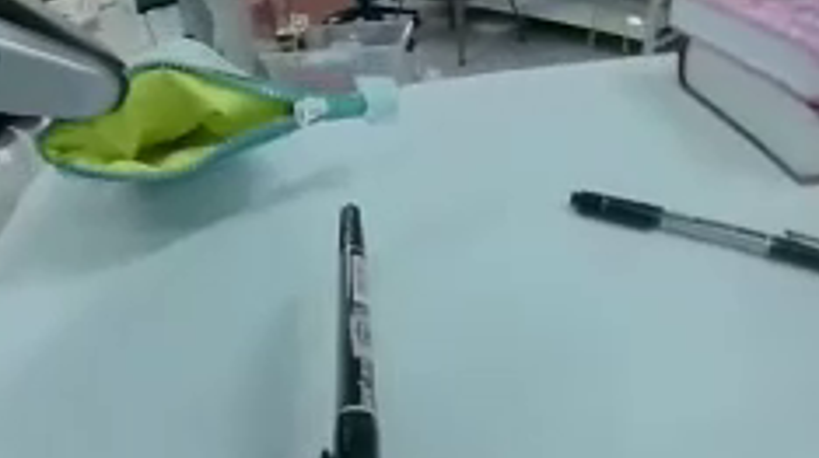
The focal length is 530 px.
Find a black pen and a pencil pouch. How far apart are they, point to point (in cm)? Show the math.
Black pen: at (789, 249), depth ≈ 21.2 cm
Pencil pouch: at (183, 117), depth ≈ 24.5 cm
Gap in the image plane ≈ 29.9 cm
Depth gap = 24.5 - 21.2 = 3.3 cm
Distance = √(gap in the image plane² + depth gap²) = √(29.9² + 3.3²) = 30.1 cm
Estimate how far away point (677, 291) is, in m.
0.21
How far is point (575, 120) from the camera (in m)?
0.35
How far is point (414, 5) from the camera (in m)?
3.19
